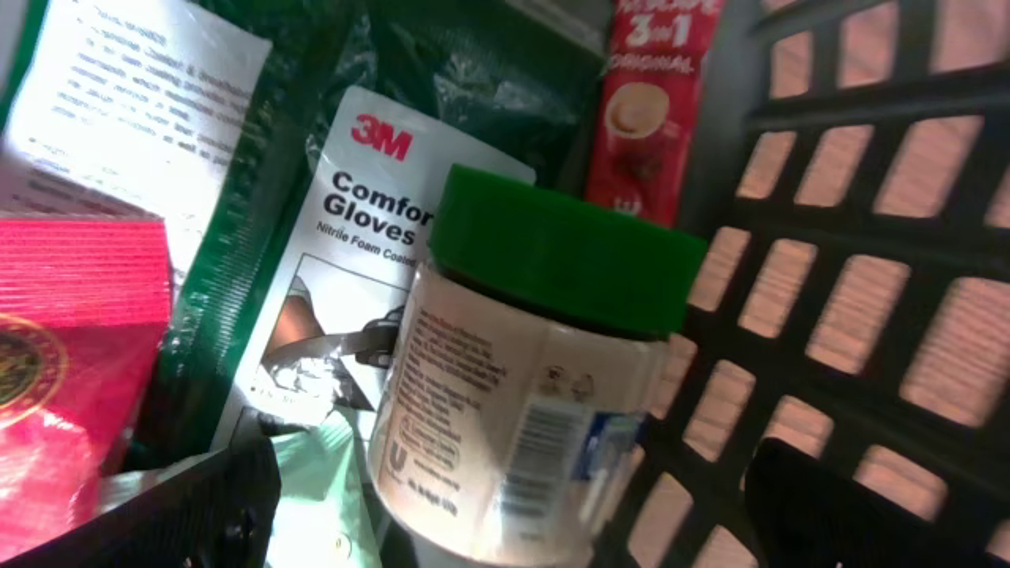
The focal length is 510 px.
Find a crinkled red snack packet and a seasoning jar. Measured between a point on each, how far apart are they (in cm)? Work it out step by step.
Crinkled red snack packet: pixel (665, 29), depth ≈ 14.9 cm
Seasoning jar: pixel (548, 300), depth ≈ 10.1 cm
Difference in the image plane ≈ 8.7 cm
Depth difference = 14.9 − 10.1 = 4.8 cm
Straight-line distance = √(difference in the image plane² + depth difference²) = √(8.7² + 4.8²) = 9.9 cm
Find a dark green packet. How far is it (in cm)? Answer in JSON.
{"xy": [458, 57], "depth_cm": 14.4}
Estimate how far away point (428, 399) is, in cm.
11.1
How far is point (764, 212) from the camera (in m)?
0.15
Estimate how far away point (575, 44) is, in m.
0.15
